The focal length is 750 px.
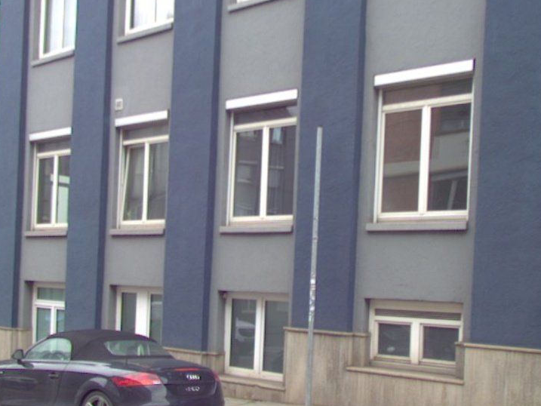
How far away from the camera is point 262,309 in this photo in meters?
12.8

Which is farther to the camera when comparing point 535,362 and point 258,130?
point 258,130

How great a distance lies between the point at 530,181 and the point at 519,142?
0.51m

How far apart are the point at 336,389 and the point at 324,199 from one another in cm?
283

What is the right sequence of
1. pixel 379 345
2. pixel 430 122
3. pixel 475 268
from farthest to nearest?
pixel 430 122 → pixel 379 345 → pixel 475 268

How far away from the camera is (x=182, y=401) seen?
859 centimetres

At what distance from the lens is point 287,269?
12.3 m

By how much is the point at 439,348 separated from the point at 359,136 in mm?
3282

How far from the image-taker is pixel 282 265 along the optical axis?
12321 mm

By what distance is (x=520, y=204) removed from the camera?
9.91m

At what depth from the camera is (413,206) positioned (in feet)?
43.8

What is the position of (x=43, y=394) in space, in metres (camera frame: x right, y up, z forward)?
(-2.85, -2.33, 9.12)

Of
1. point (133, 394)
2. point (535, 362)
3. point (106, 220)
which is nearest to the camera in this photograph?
point (133, 394)

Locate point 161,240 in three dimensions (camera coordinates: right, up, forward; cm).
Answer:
(-207, -69, 1412)

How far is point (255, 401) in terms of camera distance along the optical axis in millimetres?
12055

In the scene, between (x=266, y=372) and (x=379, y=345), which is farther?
(x=266, y=372)

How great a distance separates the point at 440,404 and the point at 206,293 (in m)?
4.69

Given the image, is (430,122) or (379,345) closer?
(379,345)

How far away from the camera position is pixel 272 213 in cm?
1312

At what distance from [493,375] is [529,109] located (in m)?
3.35

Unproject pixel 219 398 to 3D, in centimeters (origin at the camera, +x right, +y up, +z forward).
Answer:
(-61, -227, 882)

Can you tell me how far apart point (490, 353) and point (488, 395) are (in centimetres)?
53

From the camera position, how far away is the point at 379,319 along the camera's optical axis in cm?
1133
